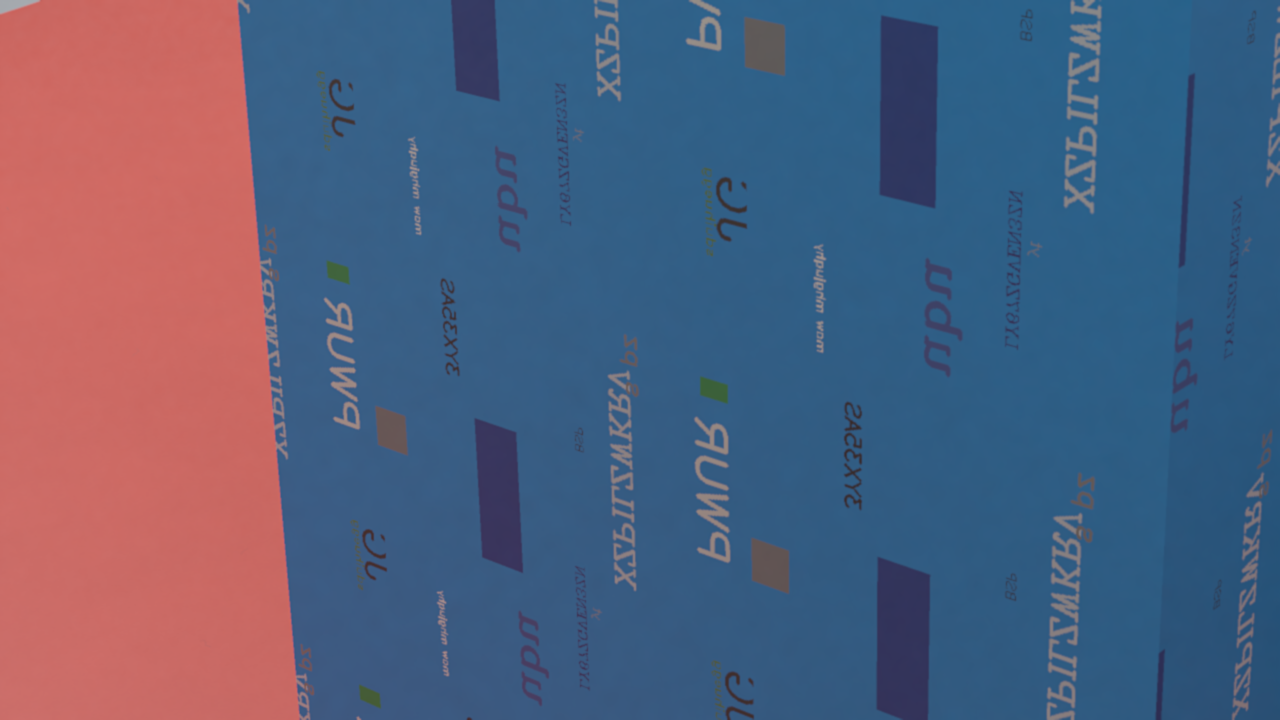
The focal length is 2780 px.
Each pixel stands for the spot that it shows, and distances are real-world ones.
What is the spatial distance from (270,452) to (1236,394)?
1.106 feet

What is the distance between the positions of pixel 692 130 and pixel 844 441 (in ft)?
0.15

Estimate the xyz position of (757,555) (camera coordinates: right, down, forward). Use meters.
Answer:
(0.016, 0.027, 0.387)

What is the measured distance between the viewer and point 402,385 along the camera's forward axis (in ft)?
1.40

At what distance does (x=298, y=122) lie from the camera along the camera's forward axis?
423 mm

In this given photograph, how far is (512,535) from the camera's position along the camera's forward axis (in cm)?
42.0

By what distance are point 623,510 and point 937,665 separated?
0.183 ft

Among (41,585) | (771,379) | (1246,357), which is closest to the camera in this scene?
(1246,357)

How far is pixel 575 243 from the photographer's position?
15.40 inches

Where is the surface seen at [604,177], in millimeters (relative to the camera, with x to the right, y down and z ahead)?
(-5, -25, 383)

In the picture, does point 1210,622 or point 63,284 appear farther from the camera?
point 63,284

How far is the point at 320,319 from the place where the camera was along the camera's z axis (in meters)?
0.43

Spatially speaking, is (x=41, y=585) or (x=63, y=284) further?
(x=63, y=284)

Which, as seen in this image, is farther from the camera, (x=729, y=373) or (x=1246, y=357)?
(x=729, y=373)

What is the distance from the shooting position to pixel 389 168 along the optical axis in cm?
41.2

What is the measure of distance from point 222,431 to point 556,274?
27.3 centimetres

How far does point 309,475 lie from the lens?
44.9cm

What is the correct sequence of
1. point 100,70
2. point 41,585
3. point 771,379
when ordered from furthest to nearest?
point 100,70 → point 41,585 → point 771,379

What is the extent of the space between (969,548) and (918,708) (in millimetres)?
28

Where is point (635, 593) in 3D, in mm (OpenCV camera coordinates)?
(-1, 34, 406)

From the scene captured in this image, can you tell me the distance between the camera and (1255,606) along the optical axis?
1.194 feet

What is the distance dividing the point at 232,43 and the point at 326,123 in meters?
0.55

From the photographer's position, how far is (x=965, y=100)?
338 mm
